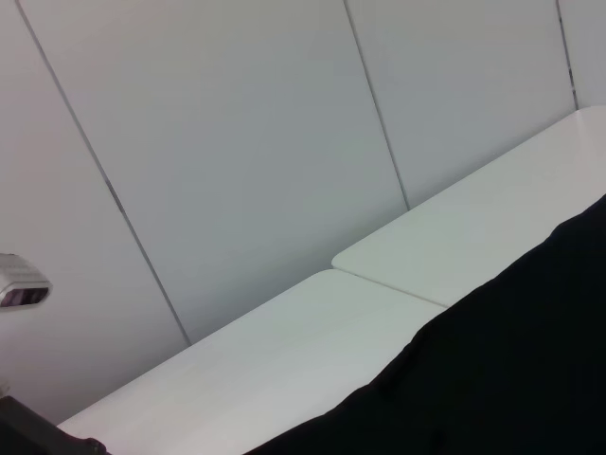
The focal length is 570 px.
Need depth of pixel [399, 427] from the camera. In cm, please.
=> 44.9 cm
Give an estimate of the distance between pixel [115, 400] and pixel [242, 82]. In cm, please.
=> 42.8 cm
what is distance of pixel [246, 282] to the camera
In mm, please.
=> 831 mm
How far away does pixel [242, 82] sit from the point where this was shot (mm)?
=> 770 mm
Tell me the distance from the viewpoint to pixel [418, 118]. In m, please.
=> 0.904 m
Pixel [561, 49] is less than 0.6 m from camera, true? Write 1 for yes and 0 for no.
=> 0
